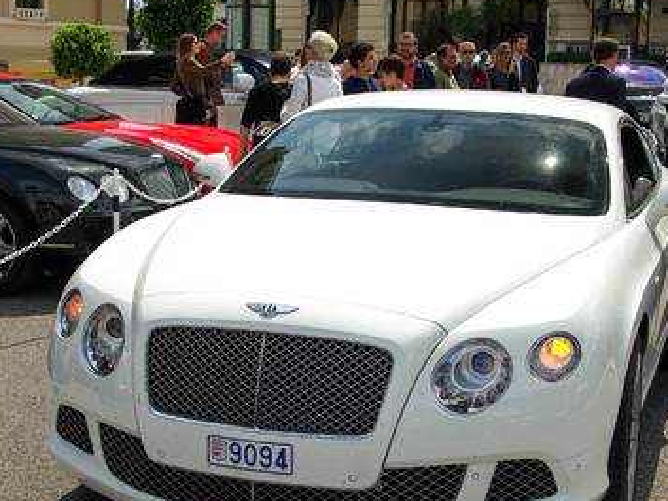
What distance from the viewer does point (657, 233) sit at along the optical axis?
4.89 meters

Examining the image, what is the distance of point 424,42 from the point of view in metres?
43.3

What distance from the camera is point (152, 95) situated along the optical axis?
15.1 metres

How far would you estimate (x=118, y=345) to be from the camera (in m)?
3.54

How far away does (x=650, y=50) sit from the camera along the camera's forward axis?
38737 mm

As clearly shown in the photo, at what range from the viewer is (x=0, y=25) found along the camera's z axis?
27535mm

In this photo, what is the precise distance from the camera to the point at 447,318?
3.30 metres

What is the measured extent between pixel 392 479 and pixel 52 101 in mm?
7895

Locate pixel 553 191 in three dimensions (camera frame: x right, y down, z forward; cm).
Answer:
(89, -24, 445)

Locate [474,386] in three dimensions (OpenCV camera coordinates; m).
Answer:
(0.41, 0.40, 3.23)

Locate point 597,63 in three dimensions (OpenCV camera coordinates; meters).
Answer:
(2.37, -1.68, 9.91)

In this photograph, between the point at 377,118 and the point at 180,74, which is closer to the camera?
the point at 377,118

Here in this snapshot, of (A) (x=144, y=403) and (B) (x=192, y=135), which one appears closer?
(A) (x=144, y=403)

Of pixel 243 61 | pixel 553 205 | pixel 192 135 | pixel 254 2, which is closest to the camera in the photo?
pixel 553 205

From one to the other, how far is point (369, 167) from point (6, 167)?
12.3ft

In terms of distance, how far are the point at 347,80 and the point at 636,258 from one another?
18.7ft

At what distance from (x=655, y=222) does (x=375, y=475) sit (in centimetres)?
208

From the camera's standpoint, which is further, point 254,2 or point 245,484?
point 254,2

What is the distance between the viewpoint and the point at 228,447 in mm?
3277

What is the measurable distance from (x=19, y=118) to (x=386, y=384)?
6.48m

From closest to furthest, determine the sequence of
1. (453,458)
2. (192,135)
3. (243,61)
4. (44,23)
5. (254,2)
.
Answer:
(453,458)
(192,135)
(243,61)
(44,23)
(254,2)

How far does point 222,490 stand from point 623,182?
7.23ft

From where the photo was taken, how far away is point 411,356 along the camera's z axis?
3207mm
